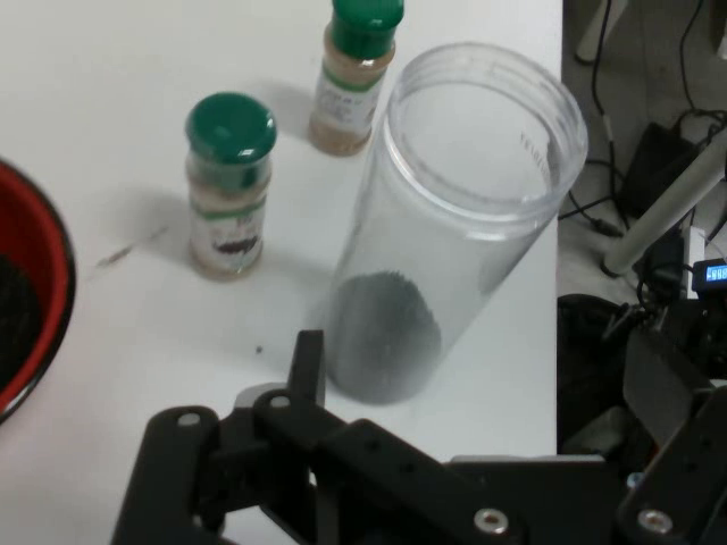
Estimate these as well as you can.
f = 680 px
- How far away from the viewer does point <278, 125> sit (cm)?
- Roughly 41.7 centimetres.
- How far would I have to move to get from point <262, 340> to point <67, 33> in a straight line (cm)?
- Best guess: 23.2 centimetres.
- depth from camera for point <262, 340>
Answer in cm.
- 35.0 centimetres.
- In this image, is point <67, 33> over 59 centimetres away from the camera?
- no
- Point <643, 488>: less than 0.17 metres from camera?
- yes
